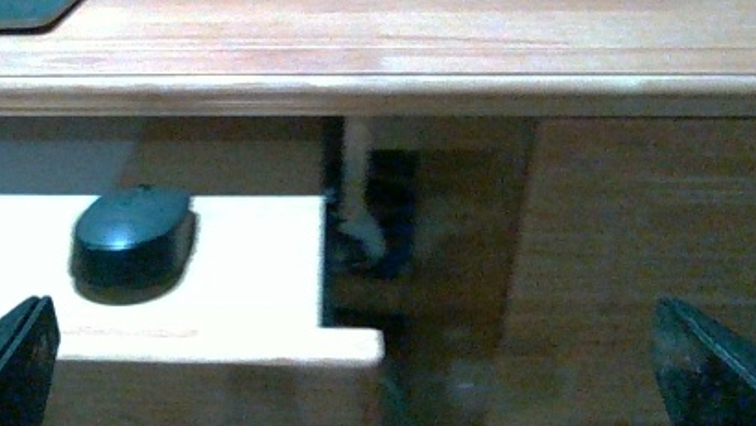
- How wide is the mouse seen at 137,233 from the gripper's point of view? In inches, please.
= 2.4
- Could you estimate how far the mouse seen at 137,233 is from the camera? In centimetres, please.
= 36.6
